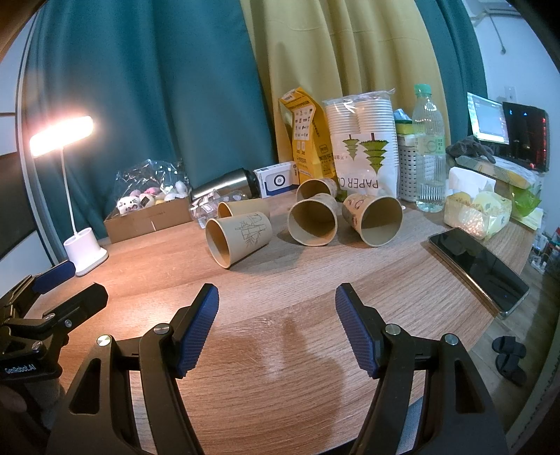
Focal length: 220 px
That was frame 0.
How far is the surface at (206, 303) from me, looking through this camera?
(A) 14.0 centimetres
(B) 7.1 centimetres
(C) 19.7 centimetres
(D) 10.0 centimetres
(D) 10.0 centimetres
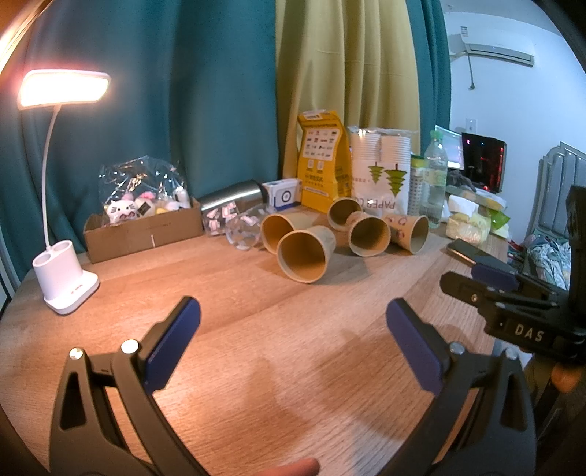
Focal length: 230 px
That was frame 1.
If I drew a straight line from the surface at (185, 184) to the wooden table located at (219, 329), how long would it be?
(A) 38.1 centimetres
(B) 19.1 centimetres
(A) 38.1 centimetres
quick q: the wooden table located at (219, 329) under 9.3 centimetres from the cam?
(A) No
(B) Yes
(A) No
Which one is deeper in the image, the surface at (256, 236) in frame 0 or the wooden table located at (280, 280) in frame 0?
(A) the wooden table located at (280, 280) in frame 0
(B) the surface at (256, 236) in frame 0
(B) the surface at (256, 236) in frame 0
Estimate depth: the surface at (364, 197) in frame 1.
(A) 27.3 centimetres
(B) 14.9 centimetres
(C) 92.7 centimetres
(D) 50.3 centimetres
(D) 50.3 centimetres
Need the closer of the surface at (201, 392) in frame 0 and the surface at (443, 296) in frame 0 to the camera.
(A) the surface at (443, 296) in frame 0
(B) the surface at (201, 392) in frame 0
(B) the surface at (201, 392) in frame 0
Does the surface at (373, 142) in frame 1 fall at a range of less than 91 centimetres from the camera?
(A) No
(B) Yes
(B) Yes
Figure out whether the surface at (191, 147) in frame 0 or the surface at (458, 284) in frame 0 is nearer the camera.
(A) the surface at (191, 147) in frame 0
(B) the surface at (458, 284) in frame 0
(B) the surface at (458, 284) in frame 0
